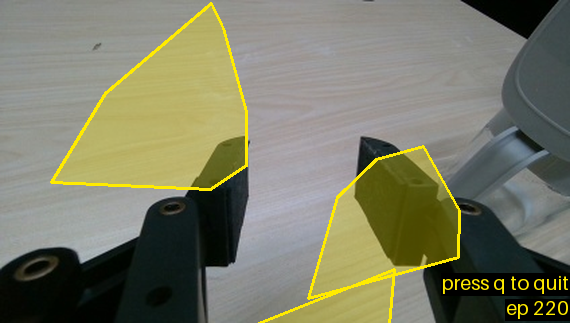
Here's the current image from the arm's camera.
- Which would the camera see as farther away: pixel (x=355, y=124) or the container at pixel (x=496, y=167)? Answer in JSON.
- {"result": "pixel (x=355, y=124)"}
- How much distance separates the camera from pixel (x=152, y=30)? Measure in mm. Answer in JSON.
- {"result_mm": 344}
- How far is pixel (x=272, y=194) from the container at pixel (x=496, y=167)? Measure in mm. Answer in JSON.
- {"result_mm": 146}
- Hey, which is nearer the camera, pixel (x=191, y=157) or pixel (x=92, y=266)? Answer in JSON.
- {"result": "pixel (x=92, y=266)"}
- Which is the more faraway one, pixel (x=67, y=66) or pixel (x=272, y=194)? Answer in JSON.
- {"result": "pixel (x=67, y=66)"}
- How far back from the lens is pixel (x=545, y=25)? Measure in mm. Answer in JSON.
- {"result_mm": 146}
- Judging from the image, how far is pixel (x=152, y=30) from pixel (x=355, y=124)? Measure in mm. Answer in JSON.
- {"result_mm": 262}
